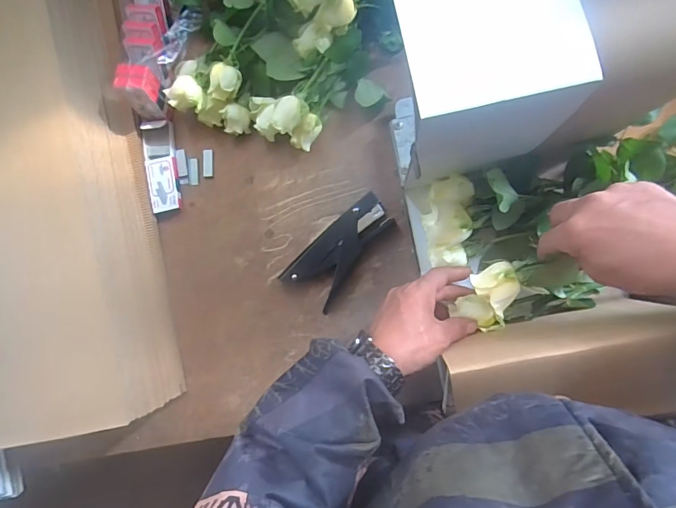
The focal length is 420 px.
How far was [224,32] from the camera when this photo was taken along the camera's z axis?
0.48 meters

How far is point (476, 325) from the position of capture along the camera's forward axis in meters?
0.44

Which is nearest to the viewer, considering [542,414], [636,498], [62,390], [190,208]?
[636,498]

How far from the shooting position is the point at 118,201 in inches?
20.55

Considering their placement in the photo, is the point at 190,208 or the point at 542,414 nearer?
the point at 542,414

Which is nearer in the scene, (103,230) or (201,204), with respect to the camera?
(103,230)

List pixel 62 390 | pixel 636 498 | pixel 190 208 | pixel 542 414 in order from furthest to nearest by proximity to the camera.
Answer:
pixel 190 208, pixel 62 390, pixel 542 414, pixel 636 498

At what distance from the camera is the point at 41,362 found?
18.83 inches

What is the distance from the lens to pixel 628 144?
1.364 ft

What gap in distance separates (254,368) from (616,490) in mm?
420

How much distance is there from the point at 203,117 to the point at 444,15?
0.33 metres

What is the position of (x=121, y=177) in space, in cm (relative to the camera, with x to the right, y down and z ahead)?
(-27.5, -9.7, 53.2)

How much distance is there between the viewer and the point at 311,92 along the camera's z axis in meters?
0.49

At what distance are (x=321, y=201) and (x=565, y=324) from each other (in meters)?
0.30

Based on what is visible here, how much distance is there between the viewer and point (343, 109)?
530 millimetres

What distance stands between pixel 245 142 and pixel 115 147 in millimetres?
165

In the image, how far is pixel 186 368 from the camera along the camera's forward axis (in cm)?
54.6

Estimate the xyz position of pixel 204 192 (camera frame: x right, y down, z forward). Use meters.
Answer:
(-0.175, -0.081, 0.549)

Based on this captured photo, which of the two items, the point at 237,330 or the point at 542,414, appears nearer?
the point at 542,414

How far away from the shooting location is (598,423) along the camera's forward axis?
0.830ft

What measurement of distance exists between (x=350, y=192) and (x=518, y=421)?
329 mm

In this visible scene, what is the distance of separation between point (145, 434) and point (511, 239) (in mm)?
522

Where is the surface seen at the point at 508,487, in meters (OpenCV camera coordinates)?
(0.091, 0.124, 0.223)
